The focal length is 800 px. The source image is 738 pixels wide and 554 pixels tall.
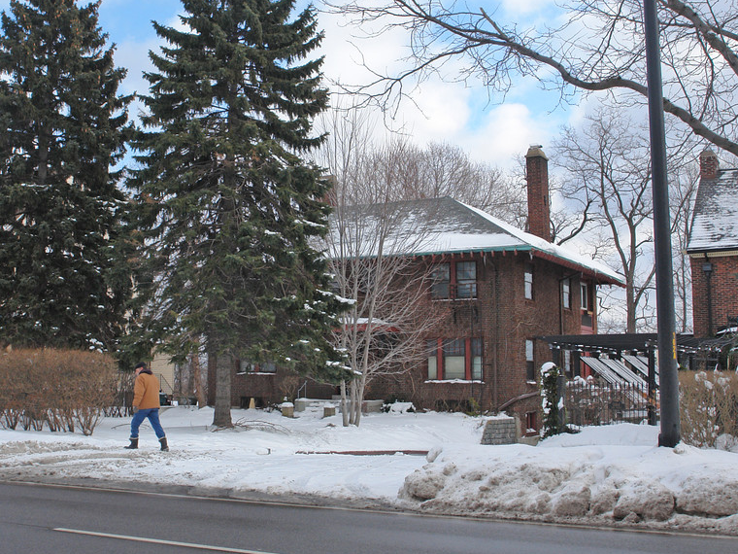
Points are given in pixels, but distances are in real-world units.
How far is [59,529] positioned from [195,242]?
14.8m

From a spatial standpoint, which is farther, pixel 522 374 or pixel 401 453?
pixel 522 374

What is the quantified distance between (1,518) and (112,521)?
123 cm

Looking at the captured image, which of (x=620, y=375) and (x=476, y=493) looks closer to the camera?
(x=476, y=493)

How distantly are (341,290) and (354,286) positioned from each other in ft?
1.46

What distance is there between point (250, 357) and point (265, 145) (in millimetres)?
5658

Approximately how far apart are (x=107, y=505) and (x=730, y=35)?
11.4m

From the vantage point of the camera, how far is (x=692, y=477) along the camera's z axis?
9448 millimetres

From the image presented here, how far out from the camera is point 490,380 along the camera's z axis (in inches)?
1206

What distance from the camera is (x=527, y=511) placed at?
9623 millimetres

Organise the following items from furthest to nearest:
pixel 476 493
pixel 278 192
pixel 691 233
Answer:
1. pixel 691 233
2. pixel 278 192
3. pixel 476 493

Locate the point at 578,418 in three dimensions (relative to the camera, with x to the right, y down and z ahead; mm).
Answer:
(4698, 3167, 18048)

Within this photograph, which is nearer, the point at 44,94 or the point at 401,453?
the point at 401,453

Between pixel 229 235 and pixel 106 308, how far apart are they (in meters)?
8.03

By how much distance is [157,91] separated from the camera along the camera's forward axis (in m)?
22.6

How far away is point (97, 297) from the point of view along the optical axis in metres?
26.9

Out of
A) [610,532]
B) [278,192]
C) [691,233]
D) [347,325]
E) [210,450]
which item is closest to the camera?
[610,532]

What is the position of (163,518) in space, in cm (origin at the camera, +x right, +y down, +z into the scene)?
(-231, 271, 905)

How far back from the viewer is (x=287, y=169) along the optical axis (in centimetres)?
2165

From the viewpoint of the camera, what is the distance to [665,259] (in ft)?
34.3

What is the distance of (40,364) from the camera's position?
1820 centimetres

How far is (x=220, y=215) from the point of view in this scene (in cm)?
2253

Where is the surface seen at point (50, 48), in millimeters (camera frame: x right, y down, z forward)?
(-11069, -7961, 27569)
